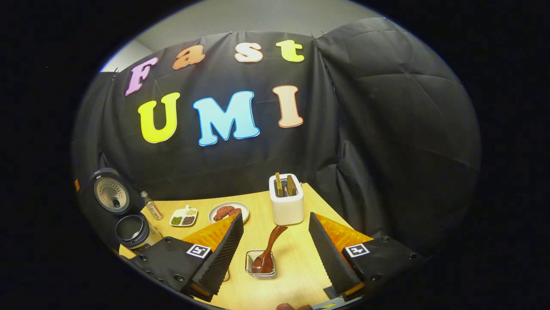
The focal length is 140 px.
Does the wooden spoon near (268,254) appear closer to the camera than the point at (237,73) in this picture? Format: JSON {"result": true}
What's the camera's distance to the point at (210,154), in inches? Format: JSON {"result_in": 29.0}
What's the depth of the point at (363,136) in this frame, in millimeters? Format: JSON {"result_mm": 729}
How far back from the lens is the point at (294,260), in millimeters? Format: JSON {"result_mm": 321}
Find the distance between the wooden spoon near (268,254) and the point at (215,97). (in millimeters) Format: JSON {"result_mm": 852}
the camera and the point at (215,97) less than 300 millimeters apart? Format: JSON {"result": false}
